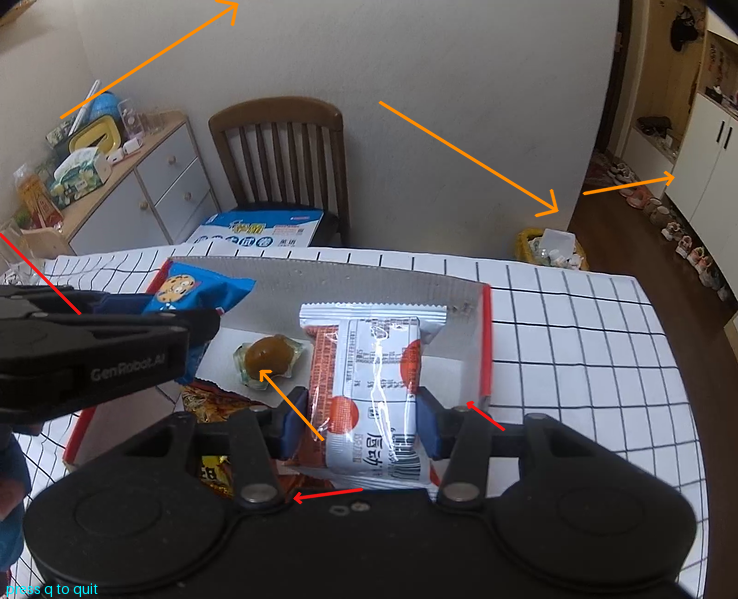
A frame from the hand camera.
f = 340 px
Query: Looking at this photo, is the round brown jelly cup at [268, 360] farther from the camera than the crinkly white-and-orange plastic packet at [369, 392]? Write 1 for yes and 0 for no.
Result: 1
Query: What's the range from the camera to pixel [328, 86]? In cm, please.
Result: Pixel [328, 86] appears at a camera distance of 78.0 centimeters.
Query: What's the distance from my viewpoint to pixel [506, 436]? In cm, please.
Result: Pixel [506, 436] is at a depth of 8.2 centimeters.
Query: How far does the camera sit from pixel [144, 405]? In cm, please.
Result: The range from the camera to pixel [144, 405] is 25.0 centimeters.
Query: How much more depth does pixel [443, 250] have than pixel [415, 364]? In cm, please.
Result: The depth of pixel [443, 250] exceeds that of pixel [415, 364] by 108.3 centimeters.
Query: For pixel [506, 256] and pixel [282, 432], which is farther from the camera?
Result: Between pixel [506, 256] and pixel [282, 432], the one lying at greater depth is pixel [506, 256].
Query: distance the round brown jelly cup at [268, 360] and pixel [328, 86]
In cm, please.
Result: Taking depth into account, the round brown jelly cup at [268, 360] and pixel [328, 86] are 81.7 centimeters apart.
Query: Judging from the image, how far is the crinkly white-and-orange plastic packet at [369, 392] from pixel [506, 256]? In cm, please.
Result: The distance separating the crinkly white-and-orange plastic packet at [369, 392] and pixel [506, 256] is roughly 122.3 centimeters.
